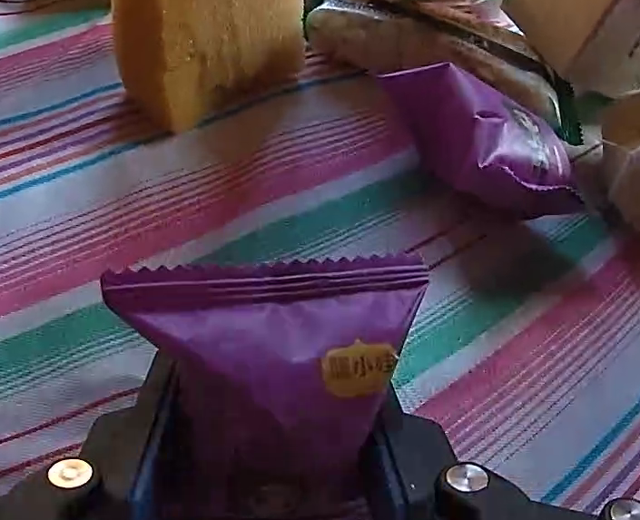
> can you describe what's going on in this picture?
a black gripper is around a shiny purple packet with a small yellow label, above a cloth with pink, green, blue and white stripes. another purple packet lies further back, near a yellowish block and a clear wrapped item. part of a tan object shows at the top right.
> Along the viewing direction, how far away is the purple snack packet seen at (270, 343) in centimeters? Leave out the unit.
8.4
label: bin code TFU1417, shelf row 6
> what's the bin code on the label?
it's TFU1417
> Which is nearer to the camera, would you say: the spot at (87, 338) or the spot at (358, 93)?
spot at (87, 338)
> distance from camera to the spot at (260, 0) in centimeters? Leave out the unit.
15.6
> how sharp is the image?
it's a bit soft and grainy, so fine details are hard to make out.
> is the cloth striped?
yes, it's striped
